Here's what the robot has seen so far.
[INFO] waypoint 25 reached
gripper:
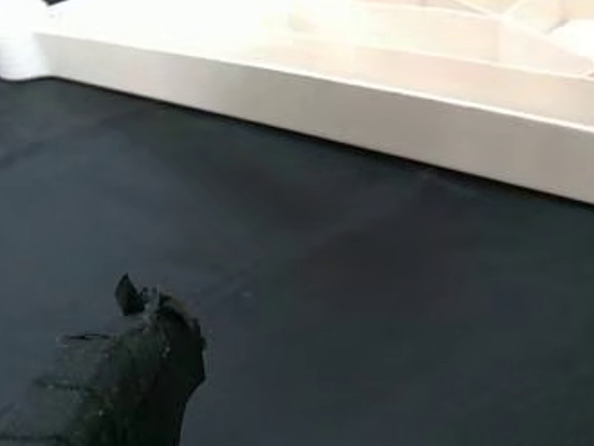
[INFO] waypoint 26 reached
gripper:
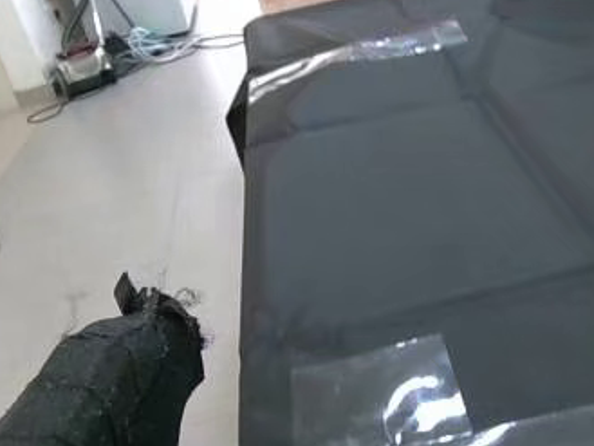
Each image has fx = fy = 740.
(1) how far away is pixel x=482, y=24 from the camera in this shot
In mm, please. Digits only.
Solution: 548
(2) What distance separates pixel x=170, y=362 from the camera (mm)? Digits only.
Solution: 96
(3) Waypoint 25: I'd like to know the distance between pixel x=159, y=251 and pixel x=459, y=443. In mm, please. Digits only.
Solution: 154
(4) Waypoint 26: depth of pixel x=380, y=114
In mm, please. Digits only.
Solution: 426
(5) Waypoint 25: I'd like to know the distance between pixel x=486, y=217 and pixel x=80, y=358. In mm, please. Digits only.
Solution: 231
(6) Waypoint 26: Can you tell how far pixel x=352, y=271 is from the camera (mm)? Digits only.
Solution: 288
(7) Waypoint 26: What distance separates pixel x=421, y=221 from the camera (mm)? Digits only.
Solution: 309
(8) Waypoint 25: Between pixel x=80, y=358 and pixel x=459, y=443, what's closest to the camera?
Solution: pixel x=80, y=358
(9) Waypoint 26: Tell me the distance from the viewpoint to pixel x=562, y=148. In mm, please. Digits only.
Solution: 338
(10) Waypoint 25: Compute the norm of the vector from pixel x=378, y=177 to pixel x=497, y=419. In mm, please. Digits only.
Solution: 150
